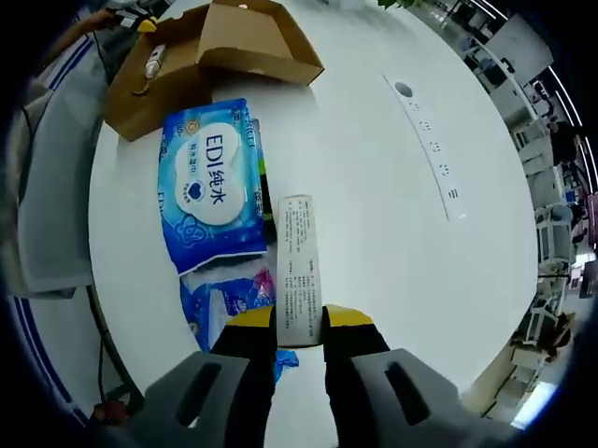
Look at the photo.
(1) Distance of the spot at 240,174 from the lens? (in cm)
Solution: Looks like 18.0 cm.
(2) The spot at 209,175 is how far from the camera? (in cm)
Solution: Around 17.6 cm.
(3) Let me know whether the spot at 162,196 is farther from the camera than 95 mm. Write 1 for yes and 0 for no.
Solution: 1
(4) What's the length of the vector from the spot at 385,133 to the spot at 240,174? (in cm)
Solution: Best guess: 21.1 cm.
